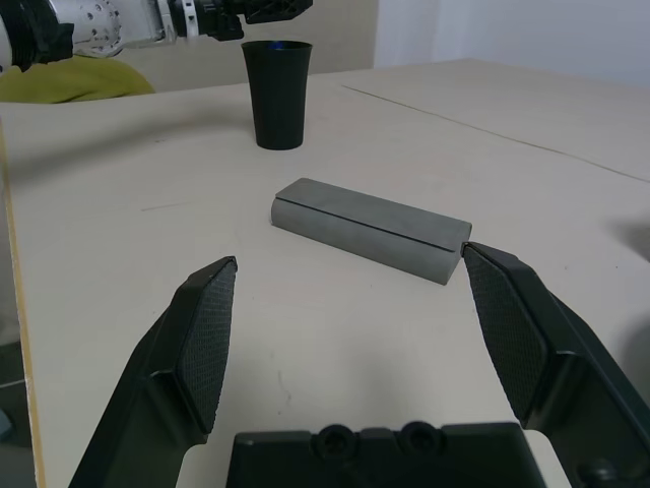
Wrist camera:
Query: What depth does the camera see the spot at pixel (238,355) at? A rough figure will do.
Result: 23 centimeters
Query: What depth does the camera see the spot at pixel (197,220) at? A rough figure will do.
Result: 35 centimeters
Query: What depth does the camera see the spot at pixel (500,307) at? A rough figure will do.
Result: 10 centimeters
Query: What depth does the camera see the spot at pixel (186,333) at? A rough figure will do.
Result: 9 centimeters
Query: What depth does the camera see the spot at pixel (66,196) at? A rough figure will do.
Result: 38 centimeters
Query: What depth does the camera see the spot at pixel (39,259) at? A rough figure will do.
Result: 30 centimeters
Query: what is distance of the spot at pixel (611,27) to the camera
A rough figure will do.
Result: 87 centimeters
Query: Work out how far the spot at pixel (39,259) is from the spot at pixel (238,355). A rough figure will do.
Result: 18 centimeters
